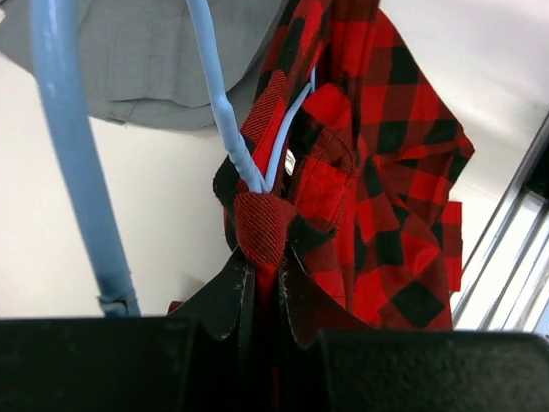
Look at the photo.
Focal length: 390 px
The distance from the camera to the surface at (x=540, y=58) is fifty centimetres.
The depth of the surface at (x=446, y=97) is forty-nine centimetres.
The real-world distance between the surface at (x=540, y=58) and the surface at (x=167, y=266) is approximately fifty-three centimetres.
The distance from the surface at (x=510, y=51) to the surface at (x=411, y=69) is twenty centimetres.
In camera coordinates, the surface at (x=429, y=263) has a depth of thirty-seven centimetres.
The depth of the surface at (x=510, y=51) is fifty-one centimetres.
